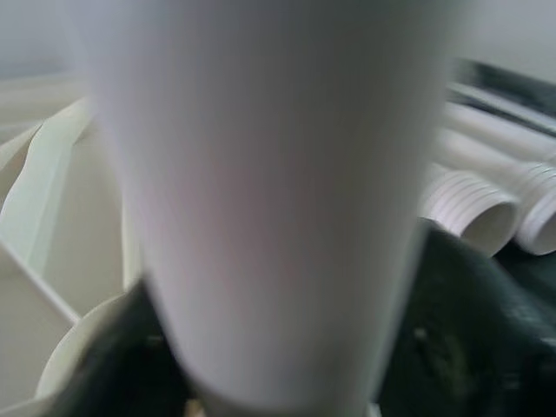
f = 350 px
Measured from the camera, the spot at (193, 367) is 6.1 cm away.
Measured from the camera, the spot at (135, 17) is 6.7 cm away.
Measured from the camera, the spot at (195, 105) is 4.7 cm away.
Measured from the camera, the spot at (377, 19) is 4.0 cm away.
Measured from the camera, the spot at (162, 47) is 4.5 cm away.
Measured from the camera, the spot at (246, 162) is 4.8 cm away.
